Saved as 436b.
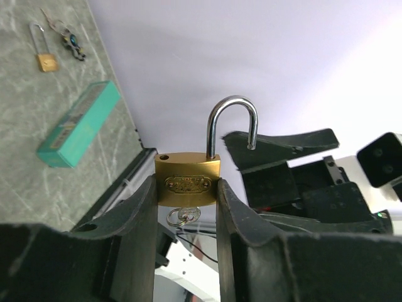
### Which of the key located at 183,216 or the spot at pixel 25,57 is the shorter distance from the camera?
The key located at 183,216.

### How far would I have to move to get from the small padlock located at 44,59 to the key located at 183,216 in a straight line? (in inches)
15.2 inches.

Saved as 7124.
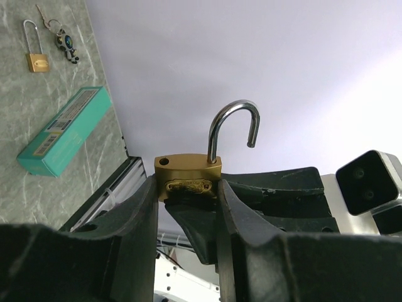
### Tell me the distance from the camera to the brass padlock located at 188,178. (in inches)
5.4 inches.

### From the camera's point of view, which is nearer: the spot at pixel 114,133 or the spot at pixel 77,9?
The spot at pixel 77,9.

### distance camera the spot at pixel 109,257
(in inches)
2.4 inches.

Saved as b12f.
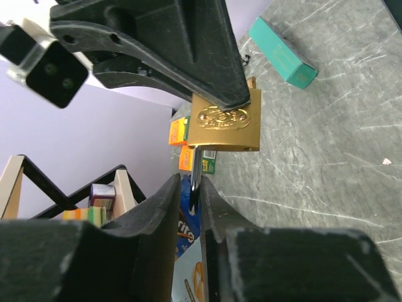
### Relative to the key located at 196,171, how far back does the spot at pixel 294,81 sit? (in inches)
11.1 inches.

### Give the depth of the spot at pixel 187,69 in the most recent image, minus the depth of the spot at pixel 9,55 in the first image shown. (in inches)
-8.7 inches.

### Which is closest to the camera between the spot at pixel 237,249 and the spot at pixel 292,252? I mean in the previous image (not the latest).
The spot at pixel 292,252.

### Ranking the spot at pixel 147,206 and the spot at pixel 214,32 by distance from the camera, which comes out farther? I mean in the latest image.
The spot at pixel 214,32.

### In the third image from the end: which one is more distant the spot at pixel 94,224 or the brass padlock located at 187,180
The brass padlock located at 187,180.

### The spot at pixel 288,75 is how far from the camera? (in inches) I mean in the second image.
19.3 inches.

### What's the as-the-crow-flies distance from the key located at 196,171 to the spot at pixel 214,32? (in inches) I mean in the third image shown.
2.9 inches.

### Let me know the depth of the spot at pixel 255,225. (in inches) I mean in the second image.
3.0 inches.

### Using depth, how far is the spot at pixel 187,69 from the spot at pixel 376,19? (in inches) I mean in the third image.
14.6 inches.

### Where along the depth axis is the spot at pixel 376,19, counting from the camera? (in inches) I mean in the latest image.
13.7 inches.

